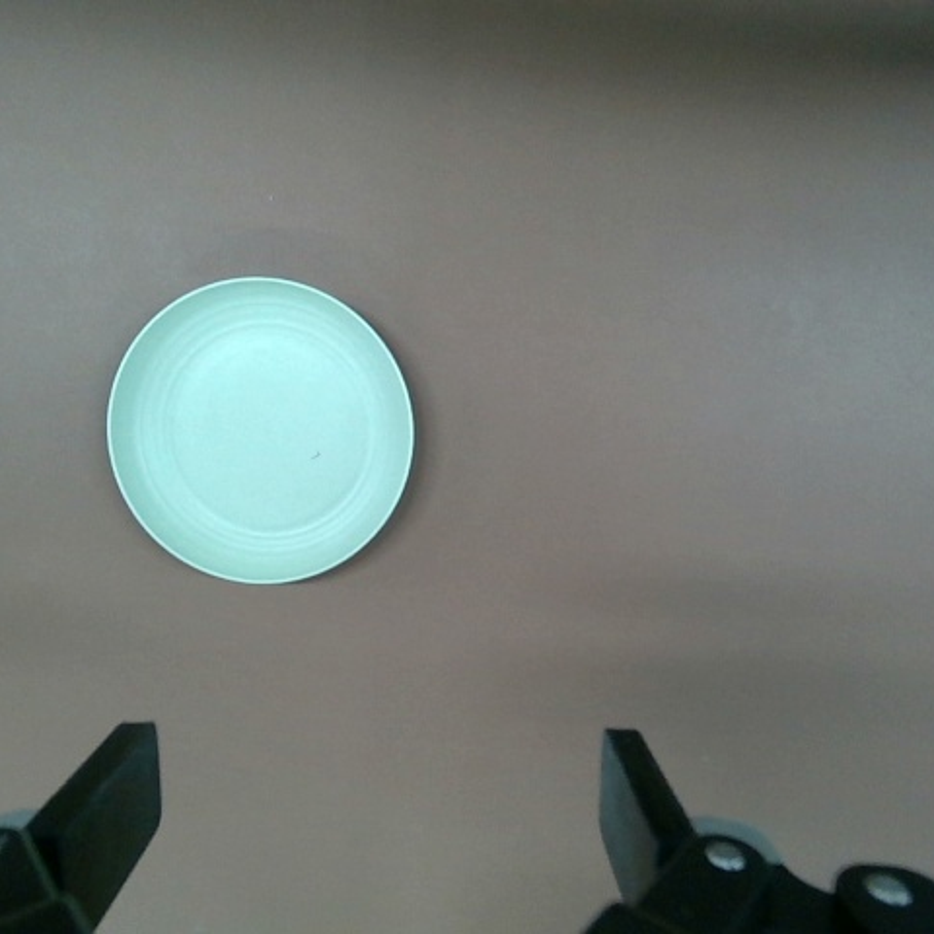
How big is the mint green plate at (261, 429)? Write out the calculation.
True size: about 22.8 cm
Edges: (249, 583), (272, 278)
Apparent size = sqrt((272 - 249)^2 + (583 - 278)^2) = 306 px
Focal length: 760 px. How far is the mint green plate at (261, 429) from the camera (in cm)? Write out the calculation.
Distance from the camera = focal length * true size / apparent size = 760 * 22.8 / 306 = 56.6 cm
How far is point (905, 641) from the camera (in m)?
0.588
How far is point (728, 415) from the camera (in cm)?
57.5
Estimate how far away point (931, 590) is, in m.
0.585
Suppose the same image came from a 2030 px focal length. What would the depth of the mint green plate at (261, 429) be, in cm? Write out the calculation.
Distance from the camera = focal length * true size / apparent size = 2030 * 22.8 / 306 = 151.3 cm
